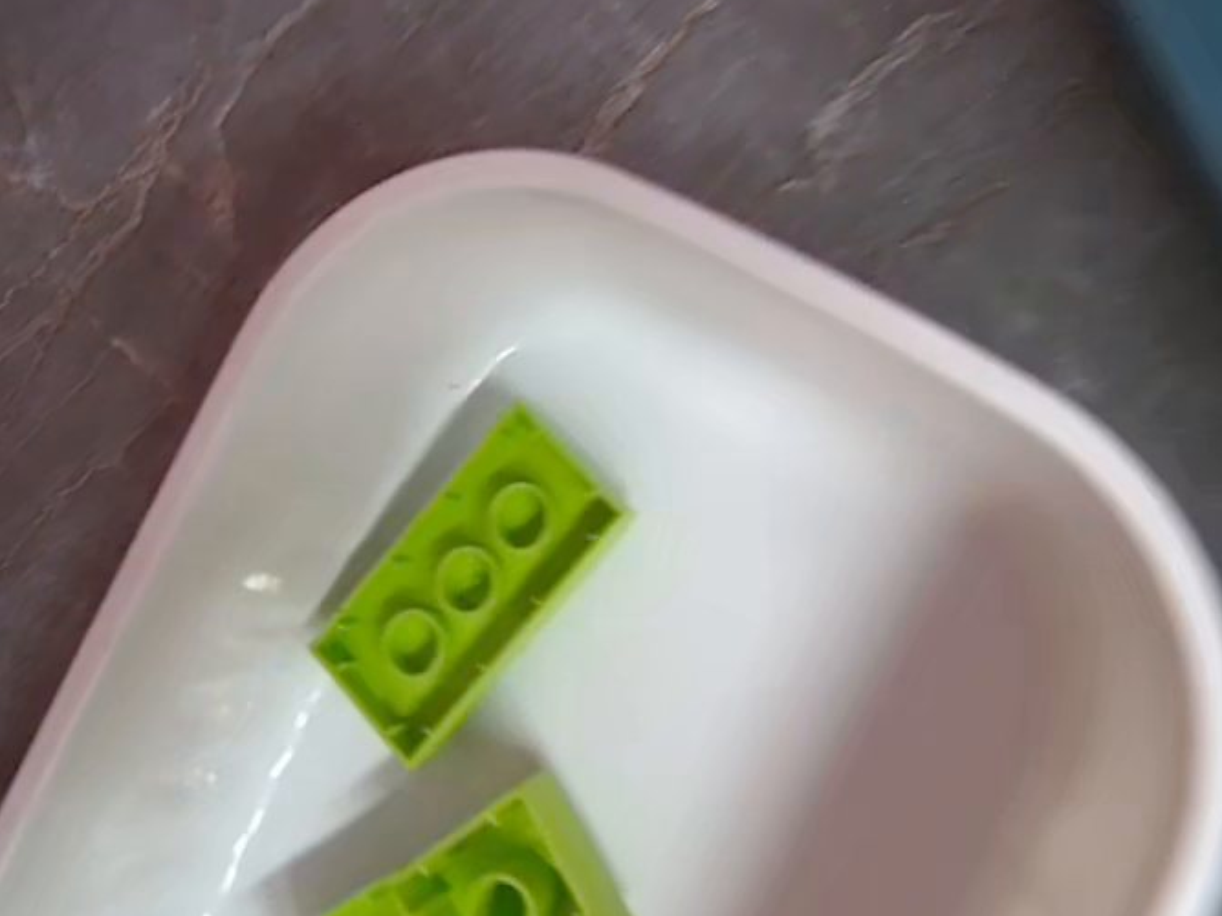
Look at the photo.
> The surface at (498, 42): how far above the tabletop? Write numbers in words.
zero centimetres
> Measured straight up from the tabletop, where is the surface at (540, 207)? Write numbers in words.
six centimetres
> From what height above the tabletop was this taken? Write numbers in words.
twenty-five centimetres
